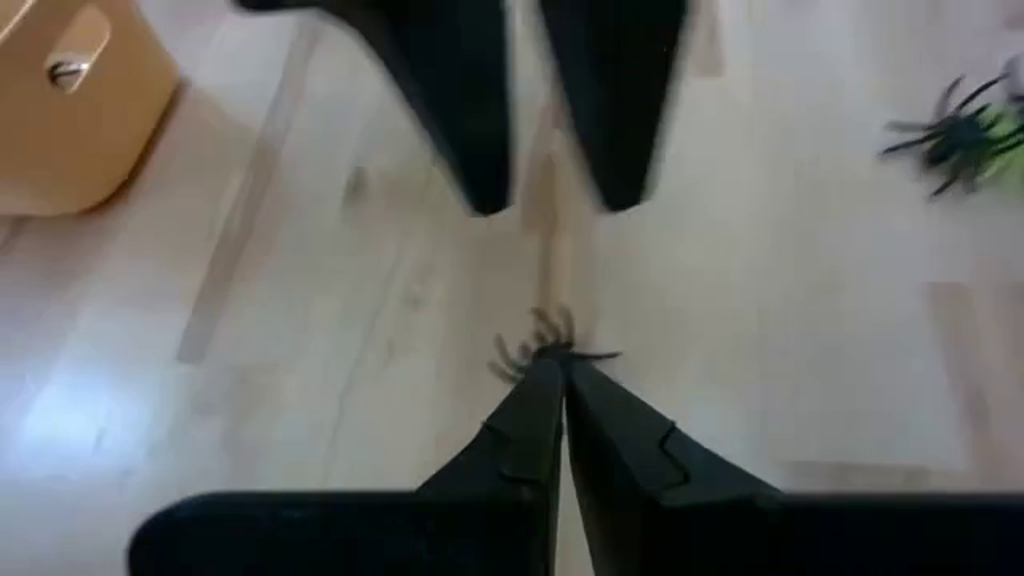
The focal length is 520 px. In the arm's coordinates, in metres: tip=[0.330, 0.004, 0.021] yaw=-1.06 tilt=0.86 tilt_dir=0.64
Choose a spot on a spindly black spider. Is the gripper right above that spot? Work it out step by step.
Spindly black spider: pixel (541, 340)
Where the gripper would land: (572, 419)
Error right in the picture ~ -0.008 m
Error up in the picture ~ 0.023 m
Picture right, in the arm's axes = (cos(yaw), sin(yaw)) = (cos(-1.06), sin(-1.06)) = (0.489, -0.872)
Picture up, in the arm's axes = (-sin(yaw), cos(yaw)) = (0.872, 0.489)
Move = error right * picture right + error up * picture up = -0.008 * (0.489, -0.872) + 0.023 * (0.872, 0.489) = (0.016, 0.018) m
Target = tip + move = (0.330, 0.004) + (0.016, 0.018) = (0.346, 0.022) m
Distance to move = sqrt(0.016**2 + 0.018**2) = 0.024 m
Lined up (within 0.02 m)? 0.024 >= 0.02, so no
